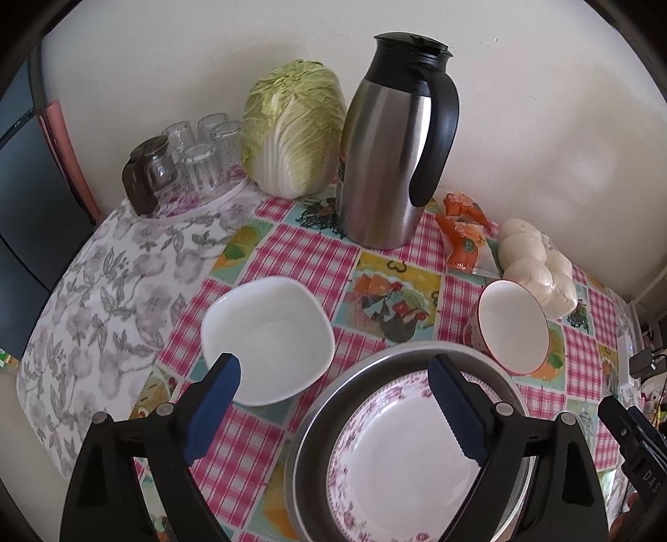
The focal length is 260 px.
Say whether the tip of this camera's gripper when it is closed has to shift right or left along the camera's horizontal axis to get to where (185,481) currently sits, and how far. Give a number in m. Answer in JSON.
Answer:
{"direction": "left", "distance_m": 0.035}

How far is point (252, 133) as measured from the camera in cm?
27.0

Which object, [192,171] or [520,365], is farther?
[192,171]

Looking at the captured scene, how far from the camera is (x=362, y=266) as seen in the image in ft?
1.071

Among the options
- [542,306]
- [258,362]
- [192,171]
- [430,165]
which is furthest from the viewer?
[192,171]

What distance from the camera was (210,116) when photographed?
393mm

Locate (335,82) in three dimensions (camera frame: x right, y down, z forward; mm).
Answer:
(3, -245, 236)

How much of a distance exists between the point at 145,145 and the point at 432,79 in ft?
1.471

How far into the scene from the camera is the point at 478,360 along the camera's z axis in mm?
202

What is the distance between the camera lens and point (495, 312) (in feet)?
0.864

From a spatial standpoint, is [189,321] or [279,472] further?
[189,321]

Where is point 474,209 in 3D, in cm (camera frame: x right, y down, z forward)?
(22.6, -12.2, 35.0)

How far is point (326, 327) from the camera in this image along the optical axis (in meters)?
0.212

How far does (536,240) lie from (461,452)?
30.4 cm

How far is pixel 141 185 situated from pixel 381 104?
377mm

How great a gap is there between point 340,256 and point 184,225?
0.252 meters

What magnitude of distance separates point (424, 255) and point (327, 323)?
20.4 centimetres

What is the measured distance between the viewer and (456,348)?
8.11 inches

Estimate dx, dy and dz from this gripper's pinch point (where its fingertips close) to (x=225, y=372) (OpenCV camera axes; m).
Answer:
(-0.042, -0.001, -0.040)

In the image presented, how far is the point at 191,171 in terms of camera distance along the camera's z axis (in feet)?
1.061

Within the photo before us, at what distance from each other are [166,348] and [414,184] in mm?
315

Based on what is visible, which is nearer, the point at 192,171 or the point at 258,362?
the point at 258,362

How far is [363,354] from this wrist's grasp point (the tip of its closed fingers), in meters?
0.143

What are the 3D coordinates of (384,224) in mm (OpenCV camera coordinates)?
(65, -78, 313)

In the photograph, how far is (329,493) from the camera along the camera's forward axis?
0.465 ft

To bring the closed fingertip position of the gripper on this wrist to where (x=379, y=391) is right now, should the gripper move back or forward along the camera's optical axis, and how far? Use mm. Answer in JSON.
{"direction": "forward", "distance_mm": 55}

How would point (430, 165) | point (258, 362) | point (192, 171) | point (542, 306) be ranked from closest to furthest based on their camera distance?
point (430, 165) < point (258, 362) < point (542, 306) < point (192, 171)
